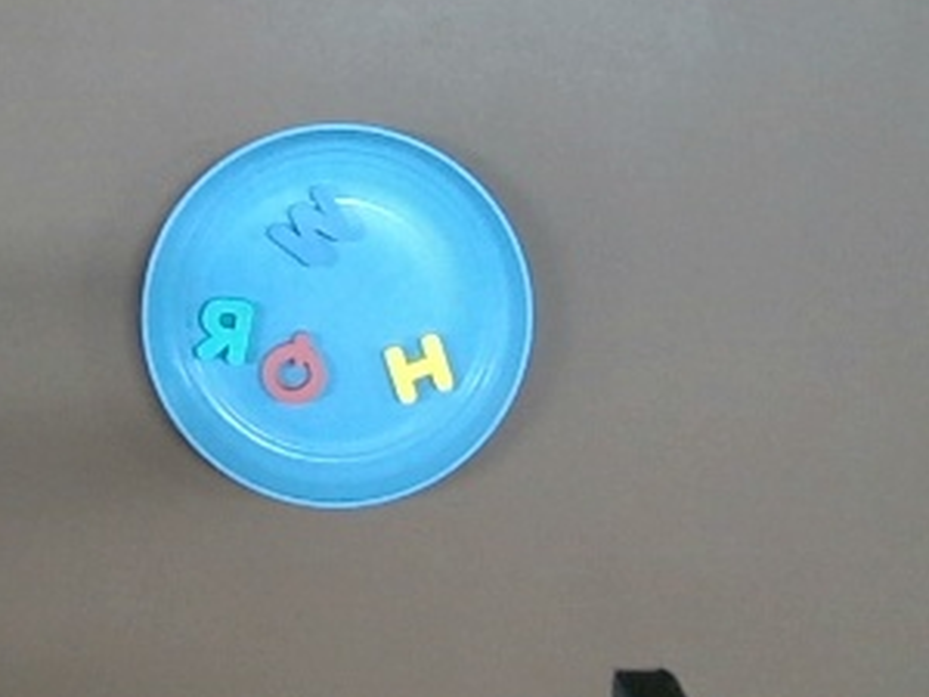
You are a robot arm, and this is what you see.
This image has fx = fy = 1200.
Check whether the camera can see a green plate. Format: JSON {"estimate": false}
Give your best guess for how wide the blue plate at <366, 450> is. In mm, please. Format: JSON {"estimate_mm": 198}
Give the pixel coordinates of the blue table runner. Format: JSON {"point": null}
